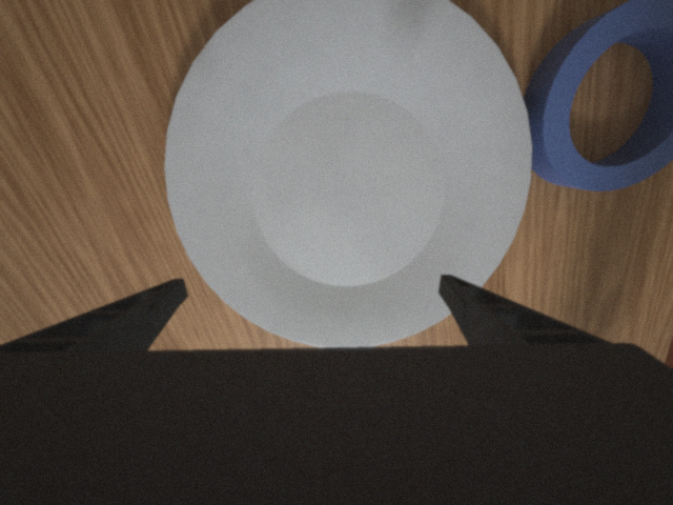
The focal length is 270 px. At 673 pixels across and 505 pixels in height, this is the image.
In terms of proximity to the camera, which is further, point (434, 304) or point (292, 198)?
point (434, 304)

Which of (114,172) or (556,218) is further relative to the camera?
(556,218)

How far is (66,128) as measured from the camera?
185mm

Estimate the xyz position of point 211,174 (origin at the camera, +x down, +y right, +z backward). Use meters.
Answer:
(-0.054, -0.086, -0.187)

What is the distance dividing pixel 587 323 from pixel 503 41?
0.847 feet

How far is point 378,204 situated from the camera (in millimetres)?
207

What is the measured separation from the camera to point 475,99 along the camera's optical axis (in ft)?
0.570

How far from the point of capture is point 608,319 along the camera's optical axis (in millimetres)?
258

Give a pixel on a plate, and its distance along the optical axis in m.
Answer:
(347,164), 0.195 m

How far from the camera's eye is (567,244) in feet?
0.749

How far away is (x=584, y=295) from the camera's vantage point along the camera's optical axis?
247 millimetres

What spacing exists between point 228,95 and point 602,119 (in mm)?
258

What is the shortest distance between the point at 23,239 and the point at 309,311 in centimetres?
23.1

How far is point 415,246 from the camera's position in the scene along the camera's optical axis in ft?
0.723

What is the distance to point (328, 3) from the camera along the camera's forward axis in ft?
0.497

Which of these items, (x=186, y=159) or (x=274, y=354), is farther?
(x=186, y=159)

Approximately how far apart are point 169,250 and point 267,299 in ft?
0.288

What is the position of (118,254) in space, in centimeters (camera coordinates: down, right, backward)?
(0.1, -17.6, -21.9)
